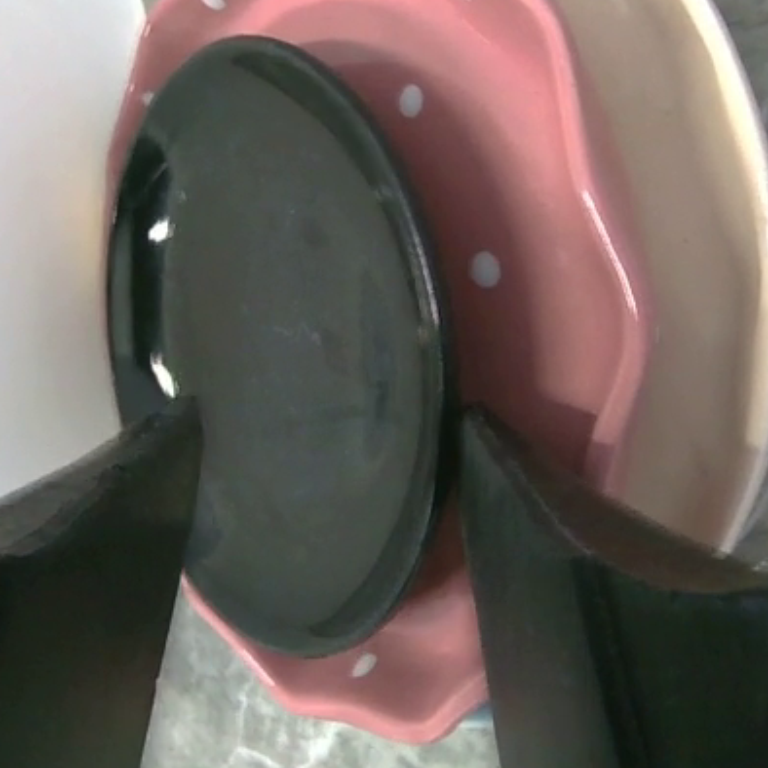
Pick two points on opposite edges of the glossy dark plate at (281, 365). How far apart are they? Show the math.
Physical size ≈ 14.0 cm
Edges: (241, 39), (318, 656)
Size in pixels = √((318 − 241)² + (656 − 39)²) = 622 px
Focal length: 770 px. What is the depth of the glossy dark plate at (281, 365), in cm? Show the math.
Distance = focal length × physical size ÷ size in pixels = 770 × 14.0 ÷ 622 = 17.3 cm
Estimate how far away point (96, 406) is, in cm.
27.9
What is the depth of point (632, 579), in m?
0.06
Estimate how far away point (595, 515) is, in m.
0.09
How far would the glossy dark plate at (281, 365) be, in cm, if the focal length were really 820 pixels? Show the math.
Distance = focal length × physical size ÷ size in pixels = 820 × 14.0 ÷ 622 = 18.5 cm
